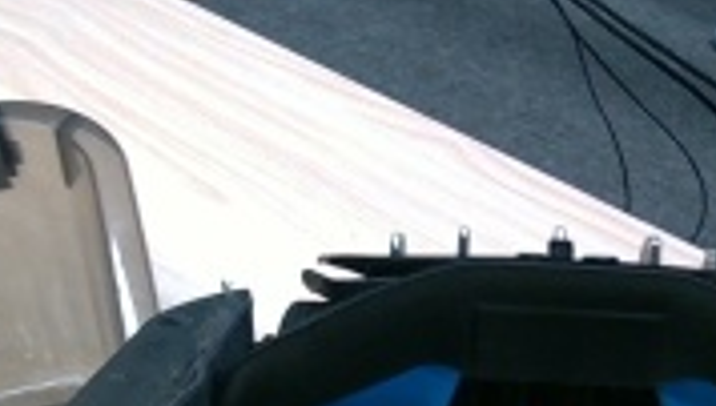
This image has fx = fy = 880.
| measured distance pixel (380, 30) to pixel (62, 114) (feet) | 4 |
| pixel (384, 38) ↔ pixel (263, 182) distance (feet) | 4 |
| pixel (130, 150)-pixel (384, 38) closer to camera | pixel (130, 150) |
